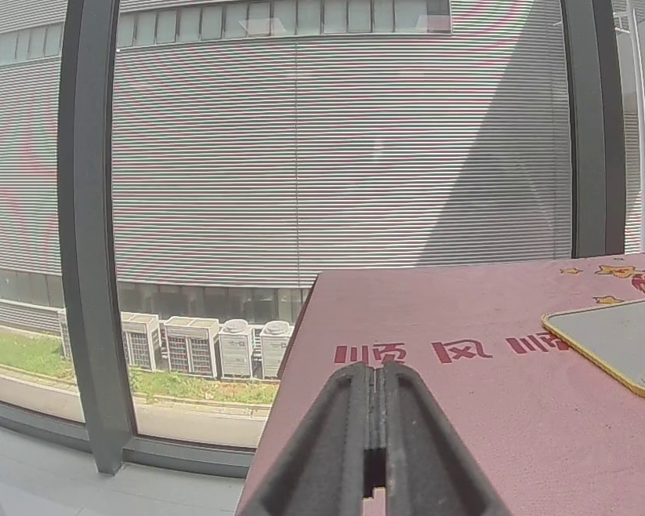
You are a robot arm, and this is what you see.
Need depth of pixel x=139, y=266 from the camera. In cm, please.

123.3

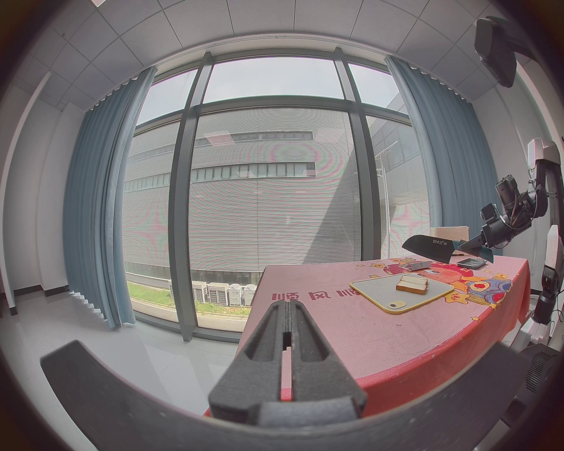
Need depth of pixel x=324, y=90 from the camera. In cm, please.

114.4

